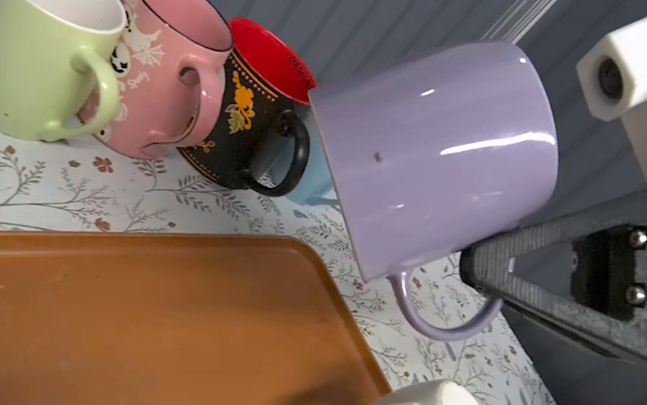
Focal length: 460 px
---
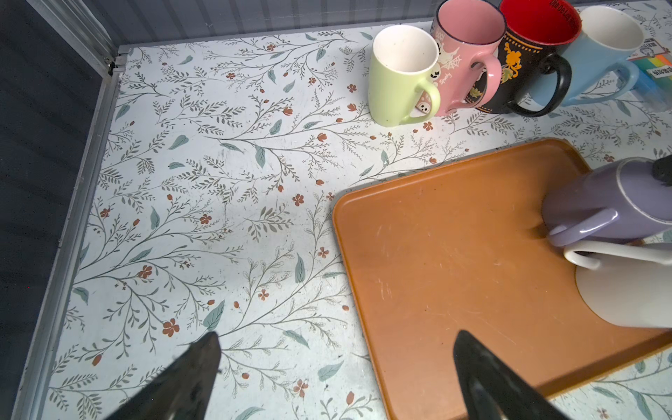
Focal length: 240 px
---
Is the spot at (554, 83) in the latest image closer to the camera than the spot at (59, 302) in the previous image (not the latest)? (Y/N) N
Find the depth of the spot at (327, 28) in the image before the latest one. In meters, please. 0.719 m
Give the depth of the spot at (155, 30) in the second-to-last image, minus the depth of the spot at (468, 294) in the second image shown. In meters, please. 0.049 m
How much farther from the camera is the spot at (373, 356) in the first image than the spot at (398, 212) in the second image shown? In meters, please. 0.102 m
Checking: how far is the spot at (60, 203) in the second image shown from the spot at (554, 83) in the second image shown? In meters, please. 0.781 m
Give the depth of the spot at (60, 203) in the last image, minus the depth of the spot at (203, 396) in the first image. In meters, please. 0.069 m
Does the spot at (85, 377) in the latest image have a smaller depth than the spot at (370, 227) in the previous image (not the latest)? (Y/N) N
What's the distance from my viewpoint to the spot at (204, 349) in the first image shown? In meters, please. 0.320 m
